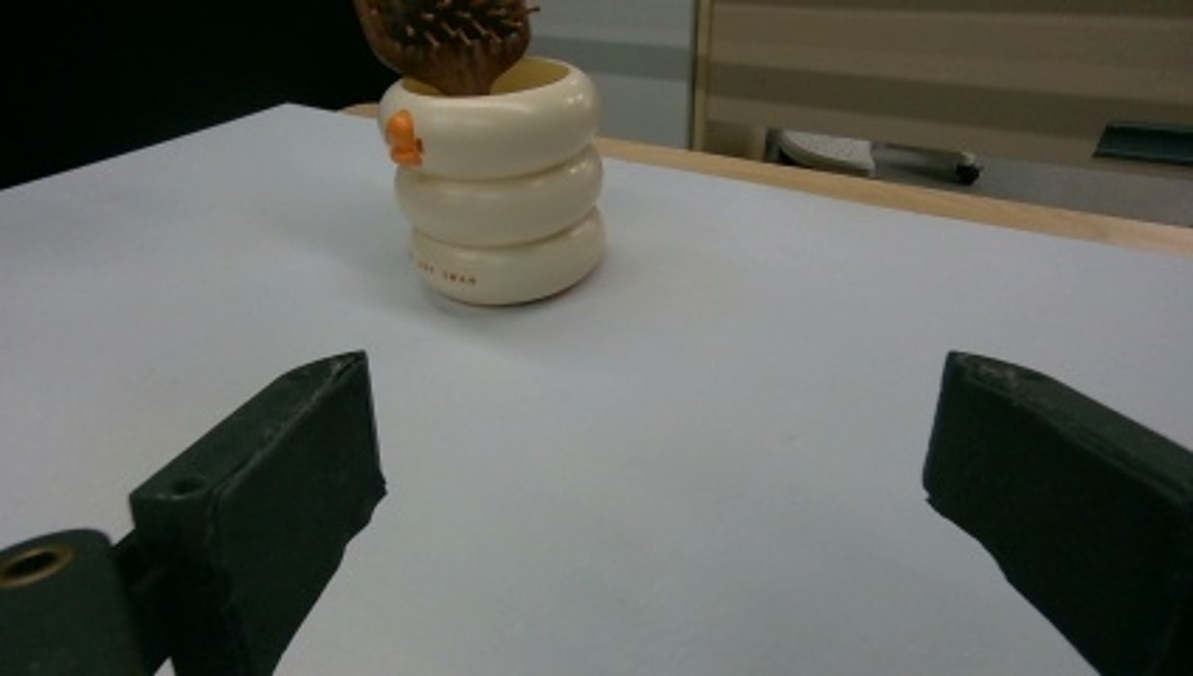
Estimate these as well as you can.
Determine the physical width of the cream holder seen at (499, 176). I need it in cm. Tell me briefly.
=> Just about 9.6 cm.
